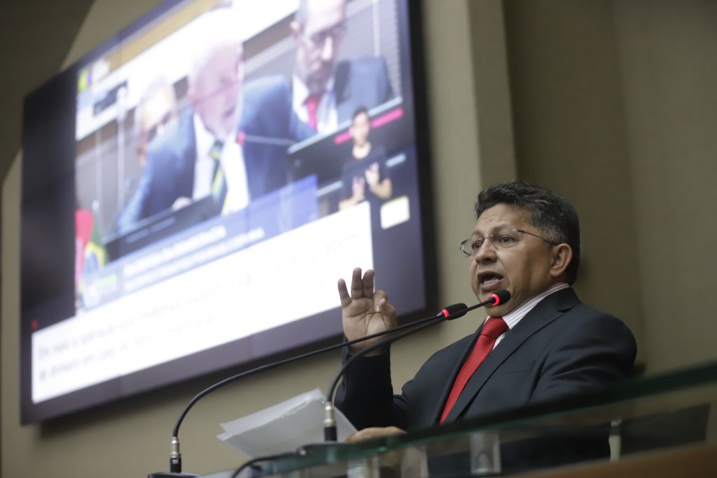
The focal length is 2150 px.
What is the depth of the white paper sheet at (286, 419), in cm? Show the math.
Edge pixels: (217, 437), (340, 412)
True size parallel to the image plane ≈ 18.3 cm
Size in the image = √((340 - 217)² + (437 - 412)²) = 126 px
Distance from the camera = focal length × true size / size in the image = 2150 × 18.3 / 126 = 312.3 cm
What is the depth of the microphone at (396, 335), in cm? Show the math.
Edge pixels: (323, 439), (506, 289)
True size parallel to the image plane ≈ 36.7 cm
Size in the image = √((506 - 323)² + (439 - 289)²) = 237 px
Distance from the camera = focal length × true size / size in the image = 2150 × 36.7 / 237 = 332.9 cm
